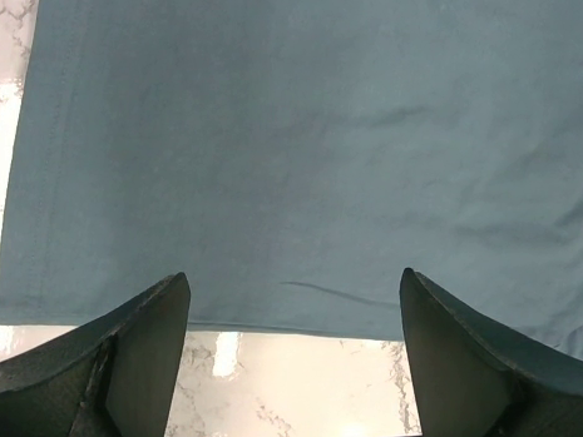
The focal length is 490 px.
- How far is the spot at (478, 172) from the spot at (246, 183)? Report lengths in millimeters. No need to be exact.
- 169 mm.
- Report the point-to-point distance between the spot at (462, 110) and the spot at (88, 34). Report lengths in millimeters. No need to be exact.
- 232 mm.
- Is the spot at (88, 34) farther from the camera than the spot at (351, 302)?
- No.
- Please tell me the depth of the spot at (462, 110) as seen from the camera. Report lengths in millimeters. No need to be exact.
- 329 mm.
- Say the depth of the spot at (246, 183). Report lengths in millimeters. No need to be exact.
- 287 mm.
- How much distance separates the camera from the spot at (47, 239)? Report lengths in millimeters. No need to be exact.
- 254 mm.
